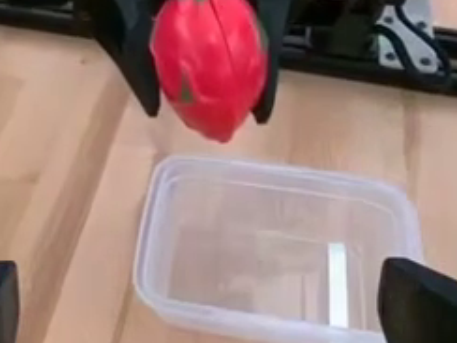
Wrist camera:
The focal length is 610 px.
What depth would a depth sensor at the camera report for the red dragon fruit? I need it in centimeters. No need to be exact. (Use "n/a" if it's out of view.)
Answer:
23 centimetres or so.
